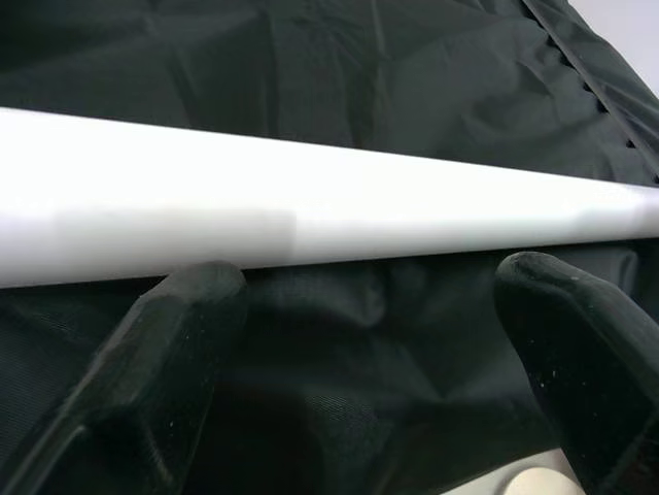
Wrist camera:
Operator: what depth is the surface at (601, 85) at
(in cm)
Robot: about 35.2 cm
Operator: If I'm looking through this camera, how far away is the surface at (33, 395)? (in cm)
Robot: about 10.4 cm
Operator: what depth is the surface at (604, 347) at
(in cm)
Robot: about 6.4 cm
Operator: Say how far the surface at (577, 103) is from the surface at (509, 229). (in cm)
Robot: about 21.6 cm
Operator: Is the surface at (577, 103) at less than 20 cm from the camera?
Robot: nope
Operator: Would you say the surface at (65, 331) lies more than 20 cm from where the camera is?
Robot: nope
